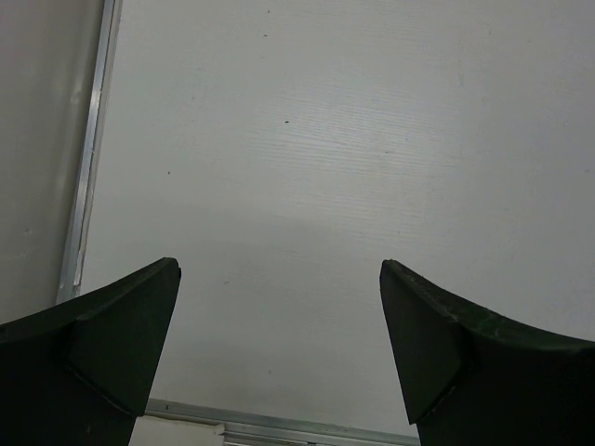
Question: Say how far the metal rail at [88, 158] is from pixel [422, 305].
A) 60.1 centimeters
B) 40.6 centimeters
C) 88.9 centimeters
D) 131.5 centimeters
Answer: B)

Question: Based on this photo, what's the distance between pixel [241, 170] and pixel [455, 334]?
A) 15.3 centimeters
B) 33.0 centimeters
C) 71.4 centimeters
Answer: B)

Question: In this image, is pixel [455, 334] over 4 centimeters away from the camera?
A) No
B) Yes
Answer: B)

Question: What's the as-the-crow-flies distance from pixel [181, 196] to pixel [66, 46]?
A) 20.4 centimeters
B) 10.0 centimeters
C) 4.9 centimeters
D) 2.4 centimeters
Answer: A)

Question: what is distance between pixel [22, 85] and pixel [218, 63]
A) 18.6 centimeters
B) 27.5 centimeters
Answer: A)

